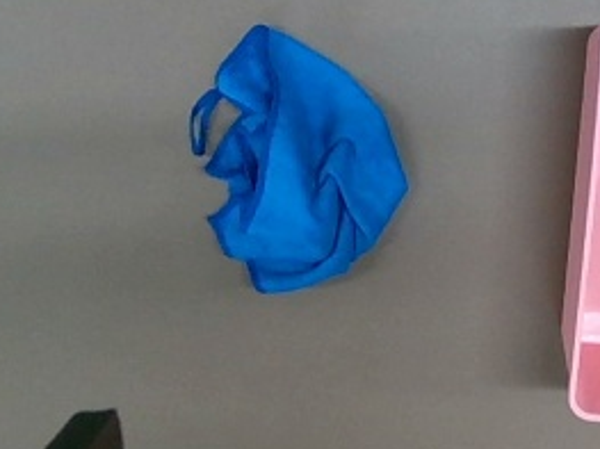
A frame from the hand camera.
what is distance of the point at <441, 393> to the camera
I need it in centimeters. 63.9 cm
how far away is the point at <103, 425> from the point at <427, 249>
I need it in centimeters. 47.8 cm
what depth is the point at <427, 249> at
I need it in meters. 0.616 m
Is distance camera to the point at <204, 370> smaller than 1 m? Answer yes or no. Yes
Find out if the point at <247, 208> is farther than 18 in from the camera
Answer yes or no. Yes
